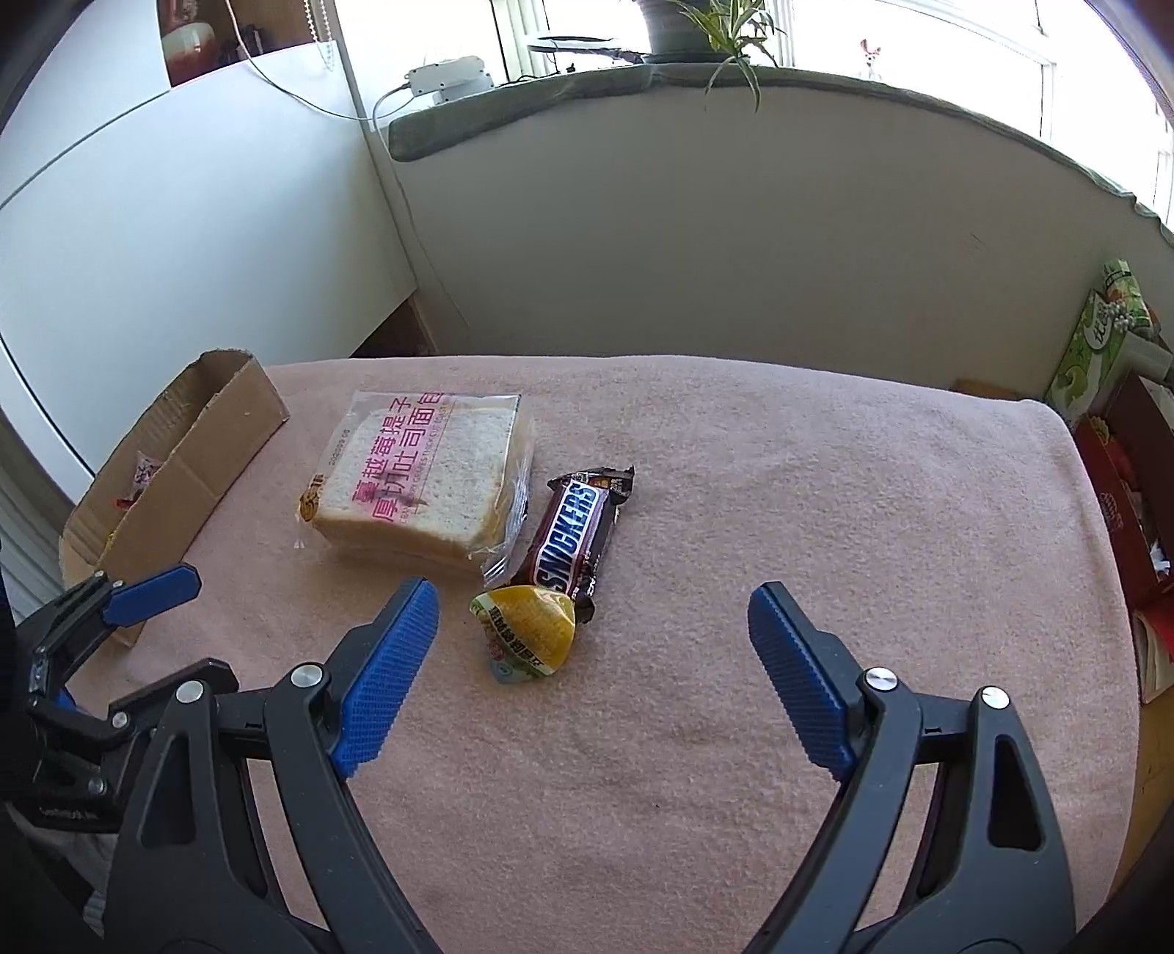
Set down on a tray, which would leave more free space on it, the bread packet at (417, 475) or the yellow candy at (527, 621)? the yellow candy
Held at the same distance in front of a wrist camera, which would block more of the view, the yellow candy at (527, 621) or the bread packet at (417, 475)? the bread packet
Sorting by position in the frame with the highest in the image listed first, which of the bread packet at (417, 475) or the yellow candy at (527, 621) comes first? the bread packet
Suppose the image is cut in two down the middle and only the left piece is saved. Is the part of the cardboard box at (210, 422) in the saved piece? yes
